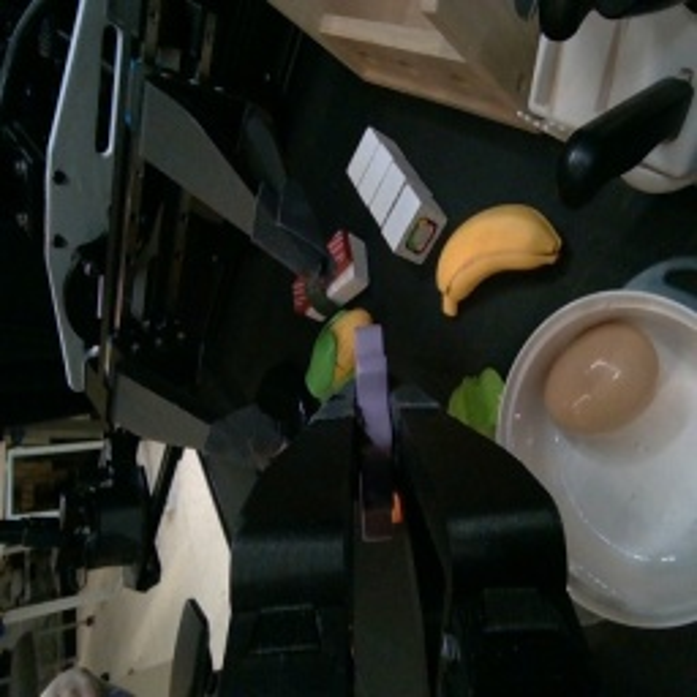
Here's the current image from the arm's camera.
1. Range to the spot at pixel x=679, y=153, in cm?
14.9
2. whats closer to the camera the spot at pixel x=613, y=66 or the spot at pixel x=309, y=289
spot at pixel x=613, y=66
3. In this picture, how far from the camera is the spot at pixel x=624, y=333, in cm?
21.8
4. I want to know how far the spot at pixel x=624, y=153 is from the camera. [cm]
13.4
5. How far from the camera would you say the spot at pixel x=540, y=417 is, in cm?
25.1
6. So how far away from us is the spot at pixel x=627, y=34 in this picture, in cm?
15.4
